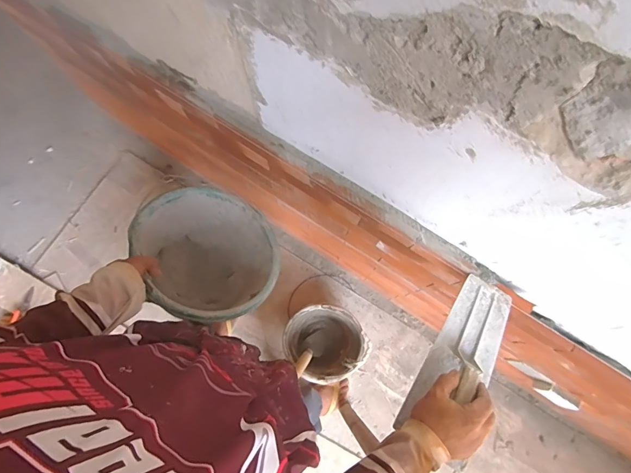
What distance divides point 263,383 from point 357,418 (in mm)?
865

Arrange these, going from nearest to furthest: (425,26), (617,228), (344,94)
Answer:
(425,26) → (617,228) → (344,94)

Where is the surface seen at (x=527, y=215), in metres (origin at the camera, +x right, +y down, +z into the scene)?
(0.268, -0.027, 0.472)

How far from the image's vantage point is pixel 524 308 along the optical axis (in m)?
0.675

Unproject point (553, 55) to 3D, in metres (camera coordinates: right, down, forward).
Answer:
(0.181, -0.137, 0.282)

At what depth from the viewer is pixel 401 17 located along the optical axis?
0.331m

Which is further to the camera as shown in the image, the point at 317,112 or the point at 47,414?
the point at 317,112

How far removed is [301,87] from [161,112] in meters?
0.566

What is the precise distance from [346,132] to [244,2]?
224 mm

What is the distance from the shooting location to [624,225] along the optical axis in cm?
38.9

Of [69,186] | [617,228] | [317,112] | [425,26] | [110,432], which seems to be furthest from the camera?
[69,186]

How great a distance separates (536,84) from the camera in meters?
0.310

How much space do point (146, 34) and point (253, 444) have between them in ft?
2.308

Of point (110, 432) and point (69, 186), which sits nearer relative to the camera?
point (110, 432)

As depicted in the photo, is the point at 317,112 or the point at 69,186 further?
the point at 69,186

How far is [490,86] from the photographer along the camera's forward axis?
0.343 m

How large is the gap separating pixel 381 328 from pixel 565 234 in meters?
0.965

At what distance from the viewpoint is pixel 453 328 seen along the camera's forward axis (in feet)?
2.045

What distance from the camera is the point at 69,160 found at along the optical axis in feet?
4.986

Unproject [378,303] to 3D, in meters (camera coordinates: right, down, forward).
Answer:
(0.233, 0.249, 1.389)

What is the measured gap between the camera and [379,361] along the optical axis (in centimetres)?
133.5

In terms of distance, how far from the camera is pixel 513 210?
0.482 m

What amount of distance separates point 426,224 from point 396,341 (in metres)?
0.779
